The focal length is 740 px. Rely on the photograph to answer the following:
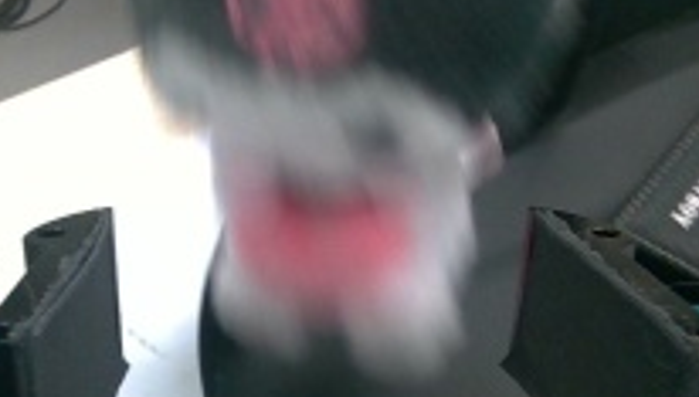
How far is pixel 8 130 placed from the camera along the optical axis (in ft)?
0.815

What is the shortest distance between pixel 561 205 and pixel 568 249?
0.429 ft

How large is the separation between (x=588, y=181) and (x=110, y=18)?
3.951 ft

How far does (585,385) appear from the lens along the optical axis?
9.7cm

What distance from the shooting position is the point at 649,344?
0.274ft

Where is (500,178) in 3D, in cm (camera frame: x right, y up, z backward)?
(4.5, 0.6, -23.2)

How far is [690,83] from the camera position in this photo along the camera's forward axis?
0.258m

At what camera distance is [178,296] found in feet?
0.672

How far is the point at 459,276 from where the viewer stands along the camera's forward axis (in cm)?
21.0

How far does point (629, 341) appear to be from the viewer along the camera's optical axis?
0.286ft

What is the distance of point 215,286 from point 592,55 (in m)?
0.150

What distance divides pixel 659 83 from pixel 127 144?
0.176 m

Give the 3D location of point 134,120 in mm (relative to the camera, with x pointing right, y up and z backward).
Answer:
(-75, 27, -250)

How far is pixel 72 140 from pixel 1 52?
3.705 ft

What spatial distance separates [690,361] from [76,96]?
9.17 inches

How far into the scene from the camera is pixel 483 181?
230 mm

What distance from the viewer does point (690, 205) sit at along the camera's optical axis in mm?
213

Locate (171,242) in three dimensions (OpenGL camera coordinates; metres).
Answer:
(-0.054, -0.013, -0.216)
